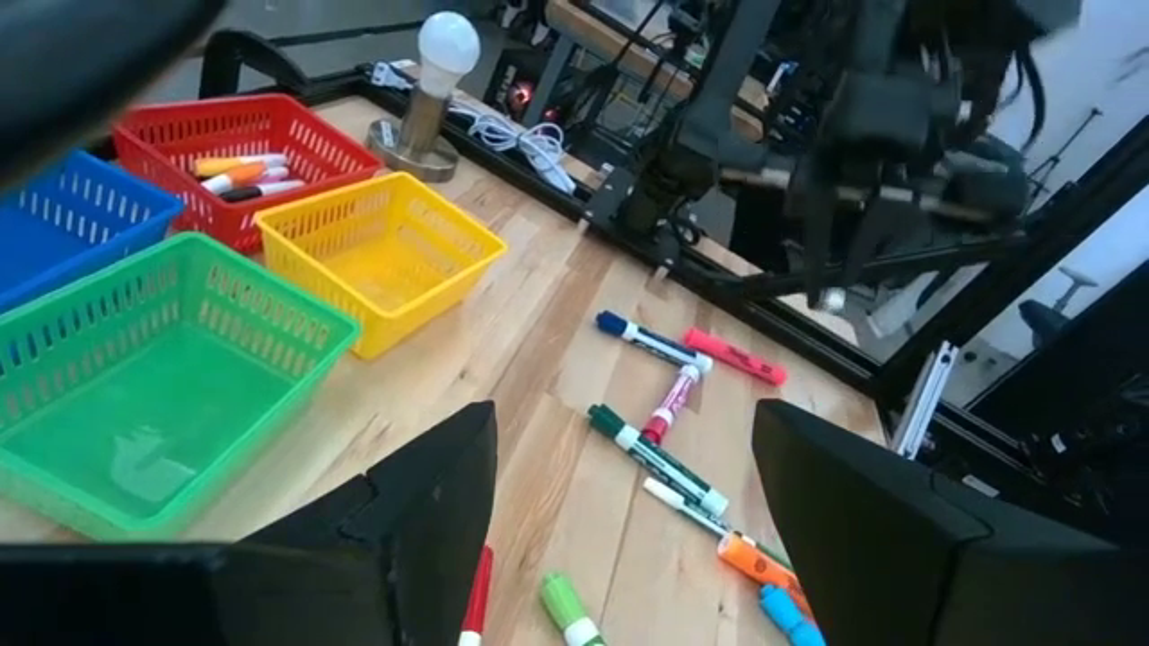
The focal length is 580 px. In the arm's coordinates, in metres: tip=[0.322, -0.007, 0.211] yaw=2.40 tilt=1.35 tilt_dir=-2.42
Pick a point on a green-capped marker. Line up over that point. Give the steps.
Green-capped marker: at (561, 598)
Where the gripper would land: below the image
Offset right in the image ≈ 0.069 m
Offset up in the image ≈ 0.096 m
Image right, in the arm's axes = (cos(yaw), sin(yaw)) = (cos(2.40), sin(2.40)) = (-0.737, 0.675)
Image up, in the arm's axes = (-sin(yaw), cos(yaw)) = (-0.675, -0.737)
Move = offset right · image right + offset up · image up = 0.069 · (-0.737, 0.675) + 0.096 · (-0.675, -0.737) = (-0.116, -0.024) m
Target = tip + move = (0.322, -0.007) + (-0.116, -0.024) = (0.206, -0.031) m
Length of the move = √((-0.116)² + (-0.024)²) = 0.118 m
Lined up already (within 0.02 m)? 0.118 ≥ 0.02, so no
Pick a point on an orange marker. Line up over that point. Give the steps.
Orange marker: at (740, 553)
Where the gripper would land: below the image
Offset right in the image ≈ 0.204 m
Offset up in the image ≈ 0.164 m
Image right, in the arm's axes = (cos(yaw), sin(yaw)) = (cos(2.40), sin(2.40)) = (-0.737, 0.675)
Image up, in the arm's axes = (-sin(yaw), cos(yaw)) = (-0.675, -0.737)
Move = offset right · image right + offset up · image up = 0.204 · (-0.737, 0.675) + 0.164 · (-0.675, -0.737) = (-0.261, 0.017) m
Target = tip + move = (0.322, -0.007) + (-0.261, 0.017) = (0.061, 0.010) m
Length of the move = √((-0.261)² + 0.017²) = 0.262 m
Lined up already (within 0.02 m)? 0.262 ≥ 0.02, so no
